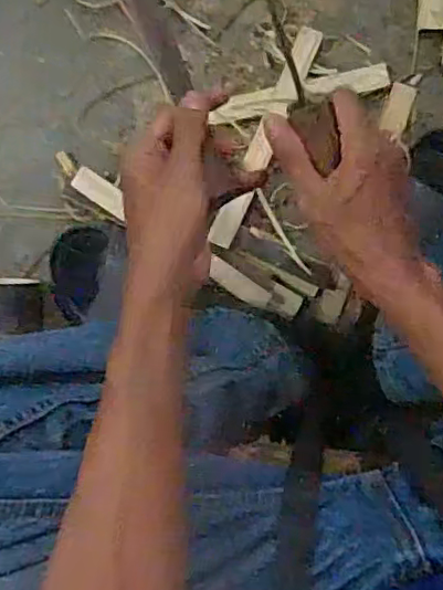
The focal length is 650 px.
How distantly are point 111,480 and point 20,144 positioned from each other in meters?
0.42

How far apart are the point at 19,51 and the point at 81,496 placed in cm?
47.1

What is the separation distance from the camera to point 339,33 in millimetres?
602

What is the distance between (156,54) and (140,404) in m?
0.38

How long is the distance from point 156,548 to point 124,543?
0.02 metres

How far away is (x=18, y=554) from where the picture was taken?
1.280ft

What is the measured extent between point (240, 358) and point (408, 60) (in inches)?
12.87

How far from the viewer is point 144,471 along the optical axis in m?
0.38

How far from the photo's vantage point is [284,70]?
0.61 m

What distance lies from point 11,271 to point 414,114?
42.5 centimetres

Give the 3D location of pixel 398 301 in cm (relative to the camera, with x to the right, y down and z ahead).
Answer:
(11.2, 0.3, 40.0)

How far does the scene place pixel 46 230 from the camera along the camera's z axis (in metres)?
0.67

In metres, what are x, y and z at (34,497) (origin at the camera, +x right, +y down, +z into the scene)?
(-0.108, 0.119, 0.399)

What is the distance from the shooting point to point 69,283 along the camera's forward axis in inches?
26.55

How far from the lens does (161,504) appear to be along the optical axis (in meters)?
0.38

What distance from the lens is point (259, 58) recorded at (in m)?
0.61

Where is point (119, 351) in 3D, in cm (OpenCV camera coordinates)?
(-5.9, 3.3, 39.6)

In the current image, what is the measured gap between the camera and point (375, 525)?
385mm
